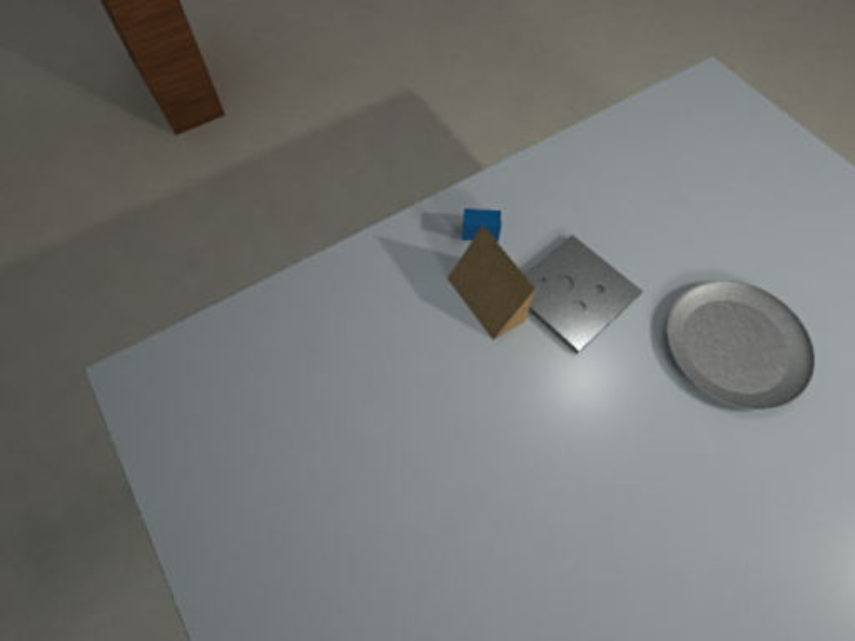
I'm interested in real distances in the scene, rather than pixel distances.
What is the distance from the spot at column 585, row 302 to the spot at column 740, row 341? 22.2 centimetres
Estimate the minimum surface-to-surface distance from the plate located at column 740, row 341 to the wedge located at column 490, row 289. 19.7 centimetres
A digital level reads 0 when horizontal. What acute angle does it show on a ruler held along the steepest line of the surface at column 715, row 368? 0 deg
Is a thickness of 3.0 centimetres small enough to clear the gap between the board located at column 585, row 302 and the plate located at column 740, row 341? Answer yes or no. yes
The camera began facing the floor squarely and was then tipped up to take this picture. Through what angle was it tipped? 28 deg
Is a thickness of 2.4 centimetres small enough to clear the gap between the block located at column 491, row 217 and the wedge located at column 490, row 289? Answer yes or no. yes
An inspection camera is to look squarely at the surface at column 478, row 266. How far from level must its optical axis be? 31 deg
